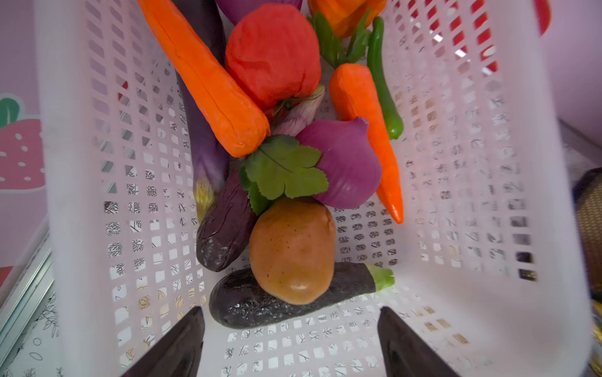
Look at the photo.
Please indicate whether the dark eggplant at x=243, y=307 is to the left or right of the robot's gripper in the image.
left

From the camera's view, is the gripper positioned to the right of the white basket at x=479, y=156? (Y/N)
N

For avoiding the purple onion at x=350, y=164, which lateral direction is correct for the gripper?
left

